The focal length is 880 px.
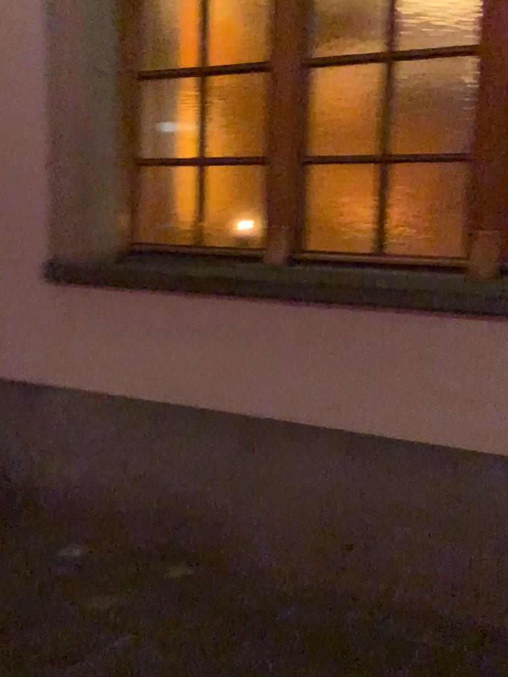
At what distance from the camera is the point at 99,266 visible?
3.19 metres

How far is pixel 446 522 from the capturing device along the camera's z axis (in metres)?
2.65

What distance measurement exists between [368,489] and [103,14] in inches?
76.3

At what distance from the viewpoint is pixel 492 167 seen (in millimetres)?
2692

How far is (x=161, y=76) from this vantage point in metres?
3.22

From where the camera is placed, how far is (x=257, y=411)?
2885 millimetres

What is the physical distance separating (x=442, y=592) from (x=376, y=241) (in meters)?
1.09

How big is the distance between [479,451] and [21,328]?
1.79 metres

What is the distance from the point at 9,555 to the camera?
124 inches

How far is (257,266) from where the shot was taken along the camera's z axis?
2969 mm

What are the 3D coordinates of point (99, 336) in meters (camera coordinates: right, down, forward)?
(-0.57, -0.01, 3.22)

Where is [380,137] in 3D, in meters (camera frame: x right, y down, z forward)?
(0.40, -0.63, 2.78)

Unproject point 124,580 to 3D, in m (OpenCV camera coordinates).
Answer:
(-0.43, 0.81, 2.93)

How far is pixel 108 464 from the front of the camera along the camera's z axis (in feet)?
10.5

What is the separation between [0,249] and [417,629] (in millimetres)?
2061

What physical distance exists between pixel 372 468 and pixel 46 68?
5.81 feet

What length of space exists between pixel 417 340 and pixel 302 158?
0.72 m

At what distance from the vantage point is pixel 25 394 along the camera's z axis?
3.39 metres
